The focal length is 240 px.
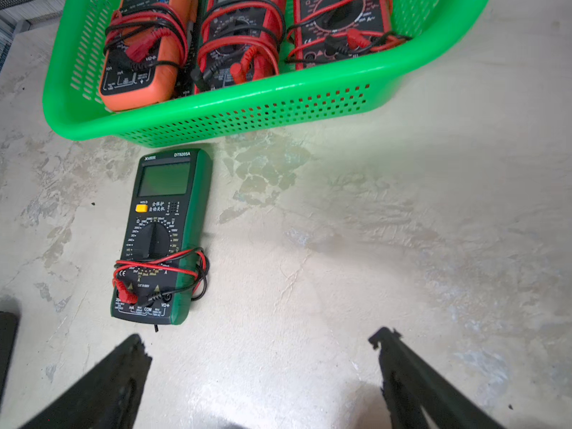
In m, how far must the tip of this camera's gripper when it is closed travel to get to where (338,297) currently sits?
0.136

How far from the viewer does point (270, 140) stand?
0.268m

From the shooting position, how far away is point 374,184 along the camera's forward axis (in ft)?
0.769

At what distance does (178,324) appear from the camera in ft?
0.716

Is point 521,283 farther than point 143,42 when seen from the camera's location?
No

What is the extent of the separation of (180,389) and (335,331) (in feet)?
0.528

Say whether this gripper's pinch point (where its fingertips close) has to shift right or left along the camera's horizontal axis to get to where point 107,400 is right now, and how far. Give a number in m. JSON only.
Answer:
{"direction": "left", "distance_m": 0.045}

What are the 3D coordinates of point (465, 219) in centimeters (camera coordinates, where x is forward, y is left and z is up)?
(21.4, -14.5, -0.4)

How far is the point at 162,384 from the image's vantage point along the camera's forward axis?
0.231 metres

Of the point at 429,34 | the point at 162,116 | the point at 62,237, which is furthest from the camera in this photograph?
the point at 62,237

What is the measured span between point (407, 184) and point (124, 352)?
232 millimetres

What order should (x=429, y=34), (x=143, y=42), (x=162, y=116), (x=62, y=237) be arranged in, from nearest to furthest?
1. (x=429, y=34)
2. (x=162, y=116)
3. (x=143, y=42)
4. (x=62, y=237)

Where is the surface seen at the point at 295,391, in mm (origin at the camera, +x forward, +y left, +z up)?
(208, -7, -141)

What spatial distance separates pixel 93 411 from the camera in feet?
0.208

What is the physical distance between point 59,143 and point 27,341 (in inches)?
10.63

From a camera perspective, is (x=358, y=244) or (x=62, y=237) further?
(x=62, y=237)

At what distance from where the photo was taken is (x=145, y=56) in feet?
0.738

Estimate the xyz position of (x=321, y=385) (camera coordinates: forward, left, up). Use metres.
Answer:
(0.205, -0.028, -0.133)

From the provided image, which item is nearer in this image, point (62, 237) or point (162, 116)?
point (162, 116)

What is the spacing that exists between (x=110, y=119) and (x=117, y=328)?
0.693 feet

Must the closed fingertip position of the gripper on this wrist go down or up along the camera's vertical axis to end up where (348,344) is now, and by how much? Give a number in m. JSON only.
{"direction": "down", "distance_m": 0.051}

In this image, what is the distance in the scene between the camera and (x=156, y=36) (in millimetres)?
221

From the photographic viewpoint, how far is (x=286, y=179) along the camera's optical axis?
0.253 metres

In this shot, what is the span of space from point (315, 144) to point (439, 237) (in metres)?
0.135

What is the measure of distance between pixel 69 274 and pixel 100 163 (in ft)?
0.475

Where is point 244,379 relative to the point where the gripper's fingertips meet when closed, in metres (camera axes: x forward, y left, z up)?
(0.123, 0.029, -0.090)

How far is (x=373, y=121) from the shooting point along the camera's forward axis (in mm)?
248
